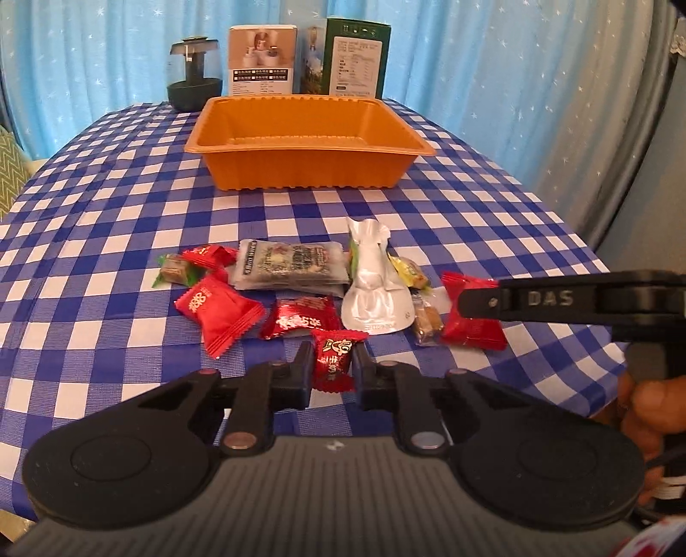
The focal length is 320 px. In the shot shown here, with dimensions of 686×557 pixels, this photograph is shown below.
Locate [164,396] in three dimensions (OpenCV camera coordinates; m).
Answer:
(-0.047, 0.035, 0.075)

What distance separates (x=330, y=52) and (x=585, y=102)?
3.238 feet

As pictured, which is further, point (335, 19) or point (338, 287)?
point (335, 19)

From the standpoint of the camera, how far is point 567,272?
0.302 m

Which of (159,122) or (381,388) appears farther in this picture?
(159,122)

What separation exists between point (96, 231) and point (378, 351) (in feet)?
1.001

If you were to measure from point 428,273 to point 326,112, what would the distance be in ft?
1.068

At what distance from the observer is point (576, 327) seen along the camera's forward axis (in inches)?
9.45

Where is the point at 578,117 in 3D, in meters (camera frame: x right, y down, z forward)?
(0.896, -0.565, 0.811)

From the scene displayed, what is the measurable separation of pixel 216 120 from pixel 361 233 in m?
0.287

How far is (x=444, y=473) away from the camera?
49 millimetres

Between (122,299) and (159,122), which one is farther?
(159,122)

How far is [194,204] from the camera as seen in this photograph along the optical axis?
1.048 feet

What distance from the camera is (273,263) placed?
235 mm

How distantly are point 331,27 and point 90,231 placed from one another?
492 millimetres

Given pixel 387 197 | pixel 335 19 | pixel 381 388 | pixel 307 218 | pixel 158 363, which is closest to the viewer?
pixel 381 388

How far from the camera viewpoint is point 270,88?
566 millimetres

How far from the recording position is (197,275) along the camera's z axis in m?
0.238

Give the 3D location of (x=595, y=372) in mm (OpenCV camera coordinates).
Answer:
(226, 88, 197)

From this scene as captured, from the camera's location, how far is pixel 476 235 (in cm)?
33.1

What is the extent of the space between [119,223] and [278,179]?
0.604 ft

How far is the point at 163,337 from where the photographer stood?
7.79 inches

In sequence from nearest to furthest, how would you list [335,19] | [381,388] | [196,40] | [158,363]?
[381,388] → [158,363] → [335,19] → [196,40]
